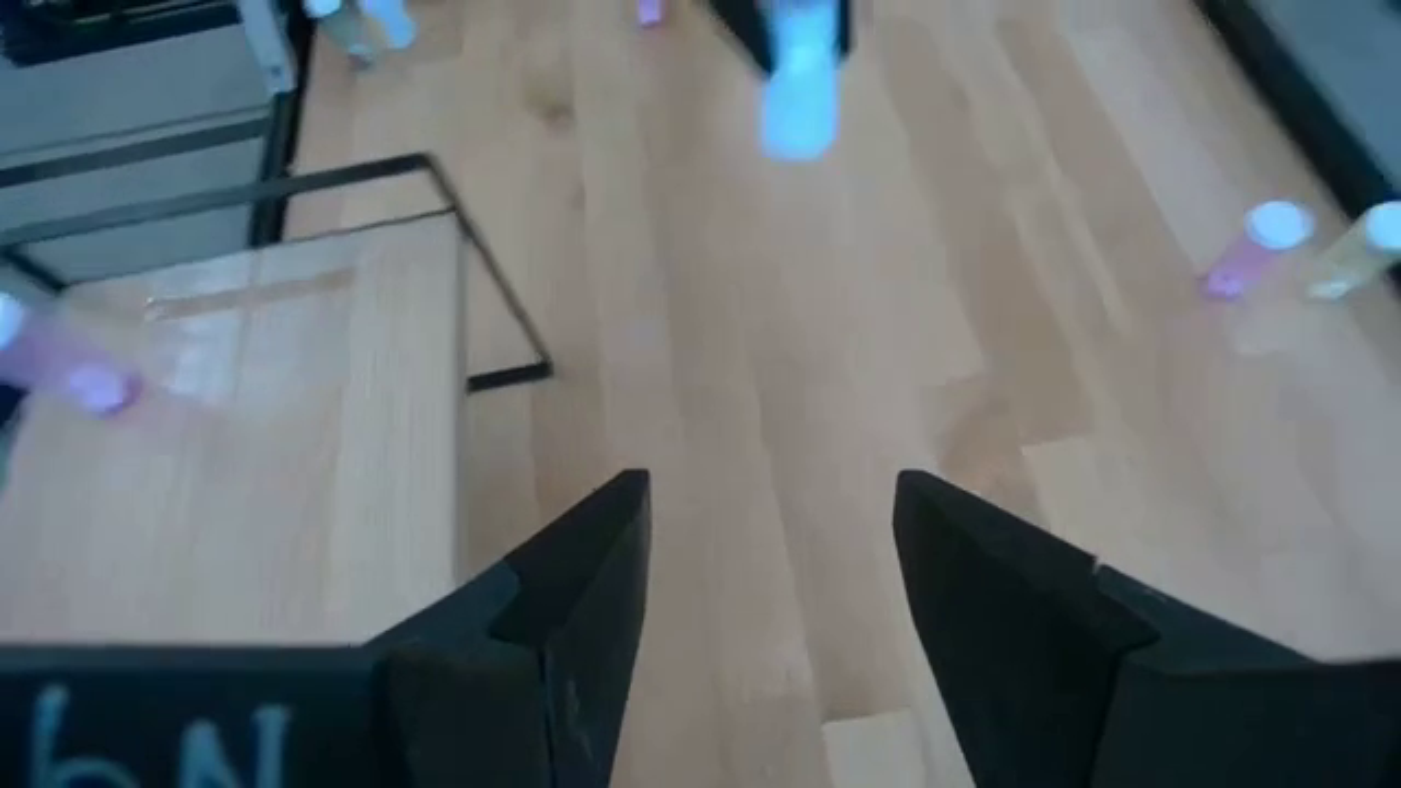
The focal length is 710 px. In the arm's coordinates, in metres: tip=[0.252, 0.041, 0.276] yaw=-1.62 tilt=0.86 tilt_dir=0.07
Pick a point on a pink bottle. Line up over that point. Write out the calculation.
Pink bottle: pixel (55, 364)
Spot straight below the gripper: (790, 687)
Offset right in the image ≈ -0.280 m
Offset up in the image ≈ 0.102 m
Image right, in the arm's axes = (cos(yaw), sin(yaw)) = (cos(-1.62), sin(-1.62)) = (-0.049, -0.999)
Image up, in the arm's axes = (-sin(yaw), cos(yaw)) = (0.999, -0.049)
Move = offset right × image right + offset up × image up = -0.280 × (-0.049, -0.999) + 0.102 × (0.999, -0.049) = (0.116, 0.275) m
Goal = tip + move = (0.252, 0.041) + (0.116, 0.275) = (0.368, 0.316) m
Distance to move = √(0.116² + 0.275²) = 0.298 m
Lined up before moving (within 0.02 m)? 0.298 ≥ 0.02, so no
